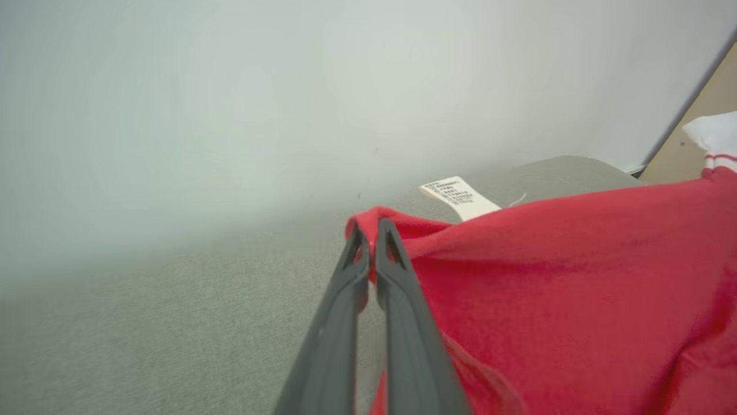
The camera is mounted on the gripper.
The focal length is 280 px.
Of the pair the spot at pixel (212,397) and the spot at pixel (243,89), the one farther out is the spot at pixel (243,89).
Comparing how far the spot at pixel (244,272) and the spot at pixel (630,47) are from the camera, the nearer is the spot at pixel (244,272).
Relative to the camera, the spot at pixel (65,248) is deeper than the spot at pixel (223,283) by 8.7cm.
The segment joining the spot at pixel (150,212) and the spot at pixel (244,272) has a length of 20.1cm.
The spot at pixel (150,212) lies at roughly 36.1cm from the camera.
The 3D distance between the spot at pixel (65,248) and the spot at pixel (630,47) comes to 108.1cm.
